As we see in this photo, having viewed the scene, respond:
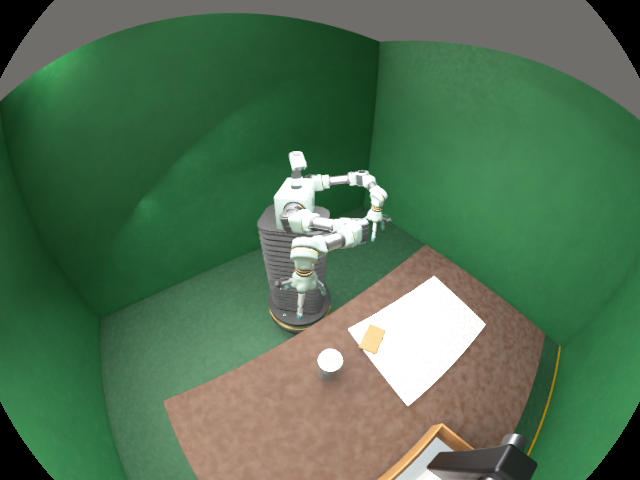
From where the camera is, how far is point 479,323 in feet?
3.396

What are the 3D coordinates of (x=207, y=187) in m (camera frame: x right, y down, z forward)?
(-1.086, -0.507, 1.851)

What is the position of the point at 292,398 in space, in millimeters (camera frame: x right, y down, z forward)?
(-123, 707, 779)

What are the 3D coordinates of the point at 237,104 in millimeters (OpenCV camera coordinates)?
(-747, -1227, 1592)

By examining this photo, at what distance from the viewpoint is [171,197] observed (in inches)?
65.11

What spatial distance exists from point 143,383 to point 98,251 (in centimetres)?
131.4

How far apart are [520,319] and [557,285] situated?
1.214 meters

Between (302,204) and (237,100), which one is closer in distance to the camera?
(302,204)

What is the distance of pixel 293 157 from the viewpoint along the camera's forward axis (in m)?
1.029

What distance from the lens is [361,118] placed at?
2.546m

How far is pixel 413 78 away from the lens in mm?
1926

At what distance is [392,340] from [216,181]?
197.1 cm

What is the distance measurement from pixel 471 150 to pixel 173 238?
10.772 feet

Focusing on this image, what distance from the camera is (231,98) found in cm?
152.5

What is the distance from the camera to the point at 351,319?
112.9 cm

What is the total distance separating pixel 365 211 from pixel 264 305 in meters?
2.229

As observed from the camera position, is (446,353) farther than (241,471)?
Yes

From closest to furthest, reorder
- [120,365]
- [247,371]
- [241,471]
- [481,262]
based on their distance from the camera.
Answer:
1. [241,471]
2. [247,371]
3. [120,365]
4. [481,262]

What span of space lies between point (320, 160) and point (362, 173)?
54.24 inches

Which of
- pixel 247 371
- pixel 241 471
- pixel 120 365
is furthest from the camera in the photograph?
pixel 120 365

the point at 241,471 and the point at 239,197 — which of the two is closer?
the point at 241,471

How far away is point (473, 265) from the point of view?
7.418 ft

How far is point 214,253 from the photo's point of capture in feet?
7.460
